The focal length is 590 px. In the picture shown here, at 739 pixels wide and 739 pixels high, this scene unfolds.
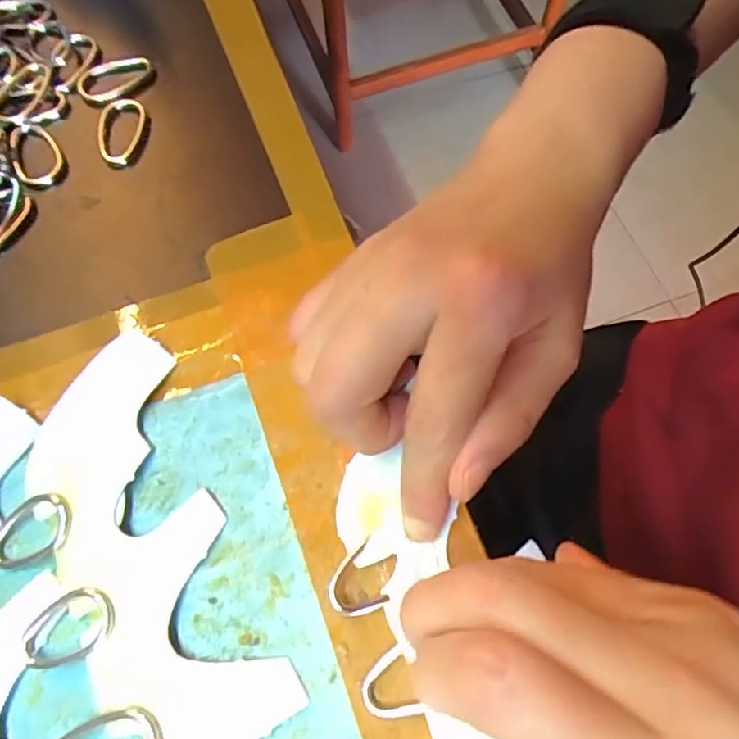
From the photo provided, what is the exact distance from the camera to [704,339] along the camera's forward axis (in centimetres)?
36.0

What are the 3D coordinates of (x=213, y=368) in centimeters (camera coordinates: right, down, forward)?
(-5.6, 0.0, 21.3)

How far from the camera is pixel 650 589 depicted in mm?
139

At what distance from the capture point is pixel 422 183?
1.16 m

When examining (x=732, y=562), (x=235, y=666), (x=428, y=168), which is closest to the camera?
(x=235, y=666)

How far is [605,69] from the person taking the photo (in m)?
0.23

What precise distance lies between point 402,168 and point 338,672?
1085mm

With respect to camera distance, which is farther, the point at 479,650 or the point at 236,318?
the point at 236,318

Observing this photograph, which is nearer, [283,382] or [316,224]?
[283,382]

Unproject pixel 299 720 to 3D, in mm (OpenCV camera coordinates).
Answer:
(-20, 102, 172)

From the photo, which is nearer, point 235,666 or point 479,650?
point 479,650

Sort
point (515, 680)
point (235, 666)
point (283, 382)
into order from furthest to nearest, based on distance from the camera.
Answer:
point (283, 382), point (235, 666), point (515, 680)

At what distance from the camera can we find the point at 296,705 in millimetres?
172

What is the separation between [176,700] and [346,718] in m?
0.05

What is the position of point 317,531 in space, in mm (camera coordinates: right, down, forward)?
(-17, 52, 192)

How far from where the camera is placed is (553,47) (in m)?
0.25

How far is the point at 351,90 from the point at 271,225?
0.90 meters

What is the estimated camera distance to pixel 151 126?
253 millimetres

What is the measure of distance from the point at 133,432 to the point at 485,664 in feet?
0.46

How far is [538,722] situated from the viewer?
108 mm

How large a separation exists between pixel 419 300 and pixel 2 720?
6.72 inches

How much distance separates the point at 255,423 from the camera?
20.6cm

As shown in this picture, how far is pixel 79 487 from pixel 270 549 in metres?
0.07
